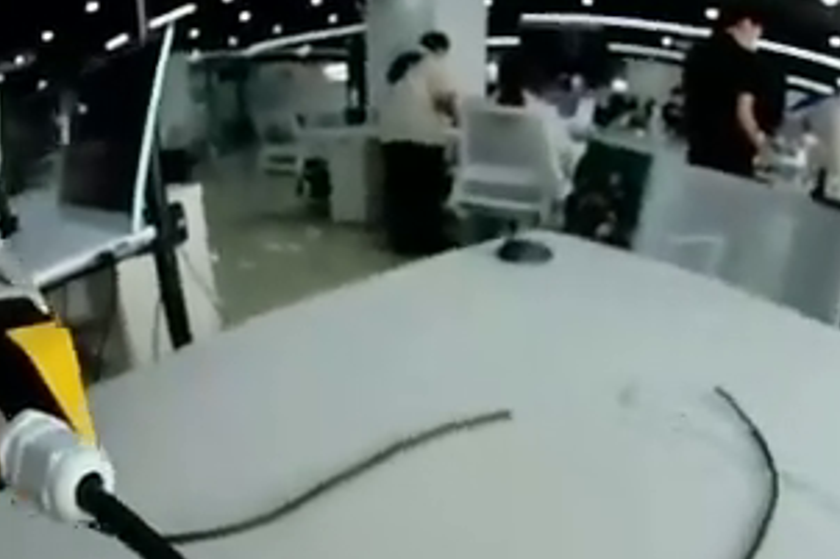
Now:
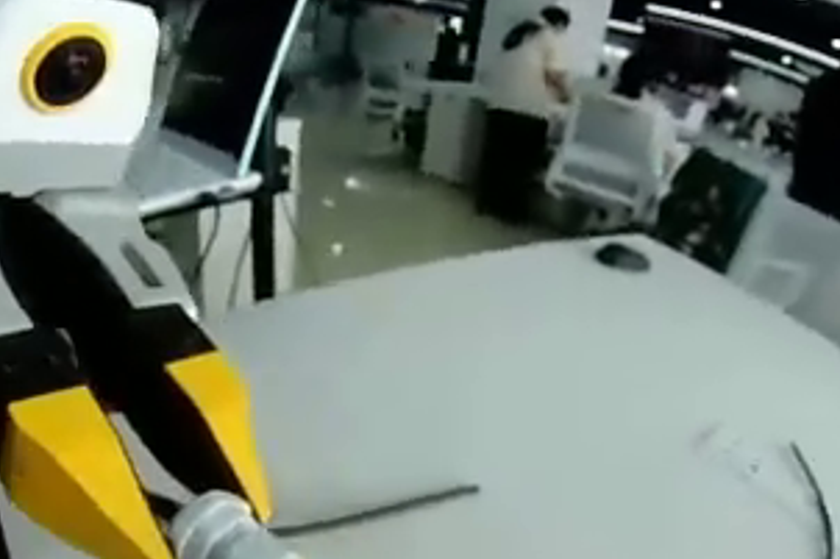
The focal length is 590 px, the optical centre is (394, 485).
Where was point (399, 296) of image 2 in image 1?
[306, 322]
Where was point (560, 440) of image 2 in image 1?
[476, 422]
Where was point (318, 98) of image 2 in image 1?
[221, 165]
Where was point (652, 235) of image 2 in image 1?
[556, 230]
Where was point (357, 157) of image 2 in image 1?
[265, 215]
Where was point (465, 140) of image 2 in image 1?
[368, 180]
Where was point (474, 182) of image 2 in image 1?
[382, 219]
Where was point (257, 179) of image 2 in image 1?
[151, 232]
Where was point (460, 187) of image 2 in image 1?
[369, 228]
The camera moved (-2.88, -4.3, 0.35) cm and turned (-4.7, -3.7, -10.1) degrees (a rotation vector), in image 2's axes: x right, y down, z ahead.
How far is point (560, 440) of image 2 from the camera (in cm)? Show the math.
In image 1: (476, 422)
Lens distortion: small
Without the rotation = (476, 422) rotated by (4.7, 3.7, 10.1) degrees = (531, 391)
Shift in y = 391 - 440 = -49 px
Pixels from centre = 391 - 485 = -94 px
Depth = (focal length × move down - pixels from centre × move ahead) / shift = (590 × (-4.3) - (-94) × 0.35) / (-49) = (-2537 - (-32.9)) / (-49) = -2504.1 / (-49) = 51.1 cm
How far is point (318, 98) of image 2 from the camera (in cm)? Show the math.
In image 1: (221, 165)
Lens distortion: too large to triangulate
Depth by eye ≈ 441.9 cm
